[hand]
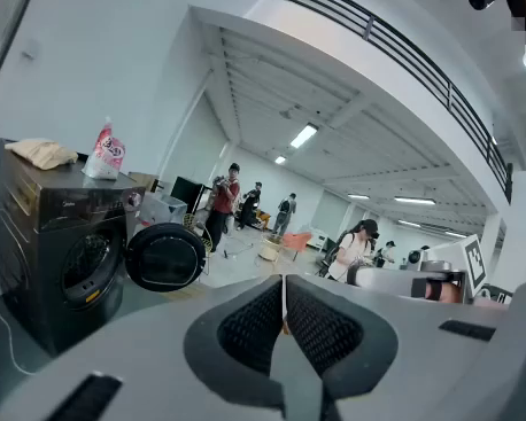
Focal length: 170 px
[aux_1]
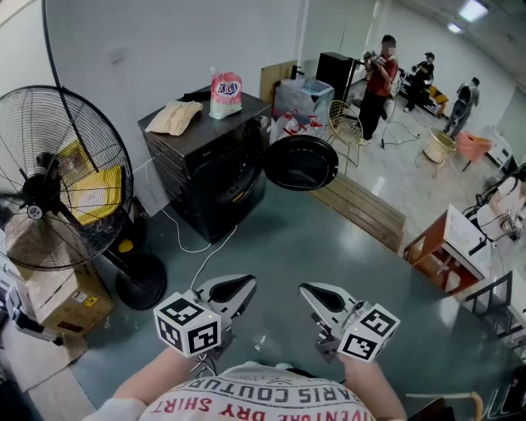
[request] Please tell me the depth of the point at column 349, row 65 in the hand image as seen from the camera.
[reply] 1.05m
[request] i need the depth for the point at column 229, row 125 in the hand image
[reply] 4.38m
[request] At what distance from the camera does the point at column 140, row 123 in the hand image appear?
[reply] 1.40m
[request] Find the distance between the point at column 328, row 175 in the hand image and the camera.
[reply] 4.97m
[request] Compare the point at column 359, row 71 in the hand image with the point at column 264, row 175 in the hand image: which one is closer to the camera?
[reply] the point at column 359, row 71 in the hand image
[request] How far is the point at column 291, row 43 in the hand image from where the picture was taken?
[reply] 1.07m
